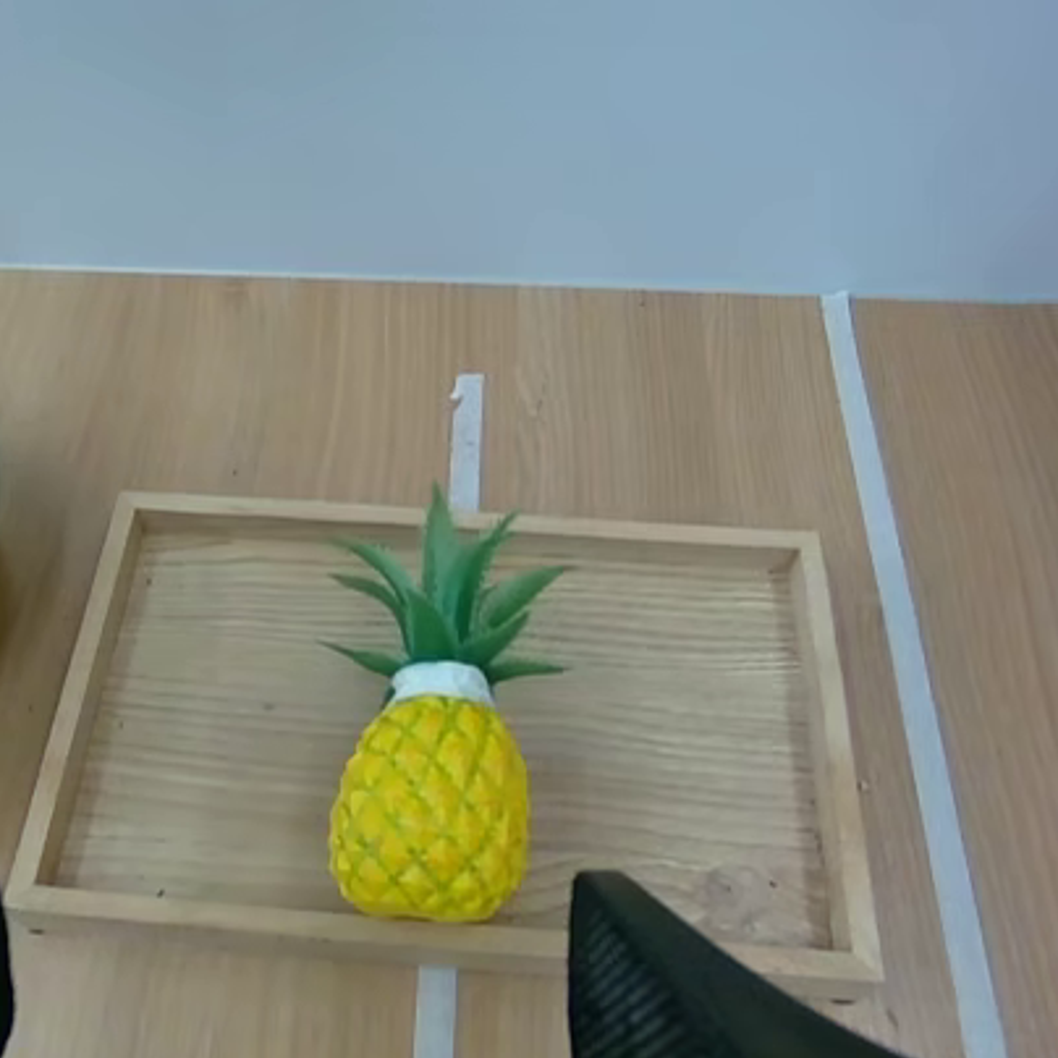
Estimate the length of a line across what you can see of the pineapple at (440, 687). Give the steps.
True size ~ 11.8 cm
Edge pixels: (422, 916), (454, 530)
Apparent size = sqrt((454 - 422)**2 + (916 - 530)**2) = 387 px
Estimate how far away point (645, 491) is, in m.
0.407
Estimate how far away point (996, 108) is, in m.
0.380
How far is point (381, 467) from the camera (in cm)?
41.7
